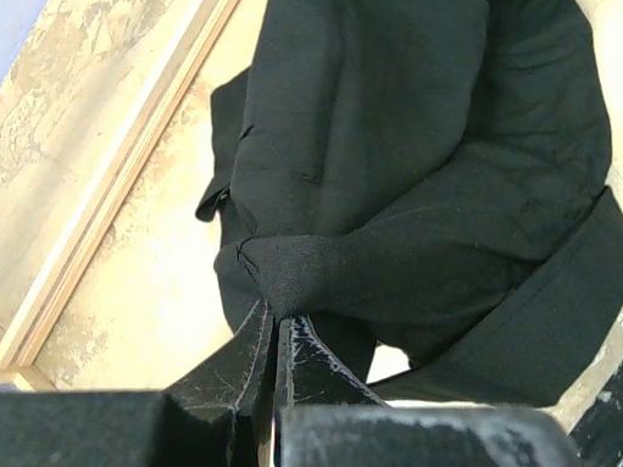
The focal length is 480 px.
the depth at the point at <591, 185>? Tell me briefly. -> It's about 31.6 cm away.
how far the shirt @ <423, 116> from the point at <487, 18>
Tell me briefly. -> Close to 9.2 cm.
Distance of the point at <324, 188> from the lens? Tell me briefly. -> The point at <324, 188> sits about 21.3 cm away.
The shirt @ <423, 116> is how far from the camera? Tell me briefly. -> Close to 26.5 cm.
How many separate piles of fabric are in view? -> One
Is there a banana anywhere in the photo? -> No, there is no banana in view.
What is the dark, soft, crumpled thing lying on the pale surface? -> A piece of black fabric
